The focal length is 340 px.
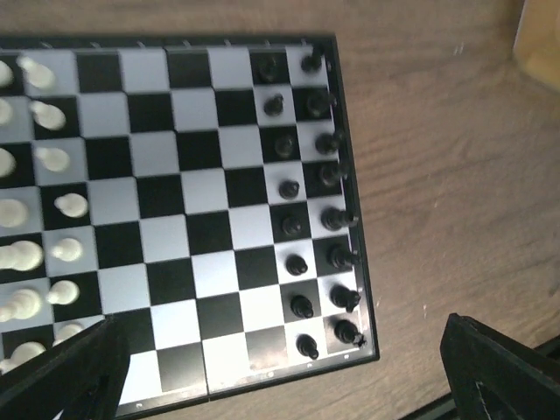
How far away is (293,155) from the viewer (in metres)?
0.28

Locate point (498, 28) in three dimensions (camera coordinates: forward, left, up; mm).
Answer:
(355, -225, 193)

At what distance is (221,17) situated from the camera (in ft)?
0.95

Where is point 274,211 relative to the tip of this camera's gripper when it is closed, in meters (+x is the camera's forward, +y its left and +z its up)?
(0.177, 0.008, 0.036)

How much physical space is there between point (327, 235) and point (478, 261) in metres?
0.17

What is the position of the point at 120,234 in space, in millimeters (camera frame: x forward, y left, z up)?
(245, 117, -15)

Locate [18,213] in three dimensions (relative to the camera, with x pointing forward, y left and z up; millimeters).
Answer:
(224, 175, -1)

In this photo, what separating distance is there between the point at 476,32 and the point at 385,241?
0.785 ft

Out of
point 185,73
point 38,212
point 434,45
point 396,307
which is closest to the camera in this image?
point 38,212

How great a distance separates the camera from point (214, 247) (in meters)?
0.26

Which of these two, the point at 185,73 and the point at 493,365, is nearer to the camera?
the point at 493,365

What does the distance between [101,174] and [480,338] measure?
9.80 inches

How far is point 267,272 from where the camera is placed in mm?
268

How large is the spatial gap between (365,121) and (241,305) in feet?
0.64

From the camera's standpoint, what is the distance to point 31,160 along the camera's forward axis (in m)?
0.23

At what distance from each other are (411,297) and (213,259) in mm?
185

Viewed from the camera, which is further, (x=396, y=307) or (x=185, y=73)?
(x=396, y=307)

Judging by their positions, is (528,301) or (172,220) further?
(528,301)

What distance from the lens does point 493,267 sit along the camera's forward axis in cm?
33.7

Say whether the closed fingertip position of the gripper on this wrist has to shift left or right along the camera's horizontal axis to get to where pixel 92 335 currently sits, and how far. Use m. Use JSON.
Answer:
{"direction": "left", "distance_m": 0.045}

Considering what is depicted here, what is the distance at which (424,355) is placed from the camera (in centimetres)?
31.4

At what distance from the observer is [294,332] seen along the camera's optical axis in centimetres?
27.1

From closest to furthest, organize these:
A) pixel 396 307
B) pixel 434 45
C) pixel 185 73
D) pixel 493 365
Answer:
pixel 493 365 < pixel 185 73 < pixel 396 307 < pixel 434 45

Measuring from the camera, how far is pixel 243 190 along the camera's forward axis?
26.8 centimetres

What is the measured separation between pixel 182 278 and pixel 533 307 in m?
0.34

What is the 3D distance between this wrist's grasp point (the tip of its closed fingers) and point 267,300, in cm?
17.6

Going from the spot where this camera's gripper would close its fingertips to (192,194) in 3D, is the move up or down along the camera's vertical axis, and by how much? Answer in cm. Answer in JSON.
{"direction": "up", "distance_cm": 4.8}
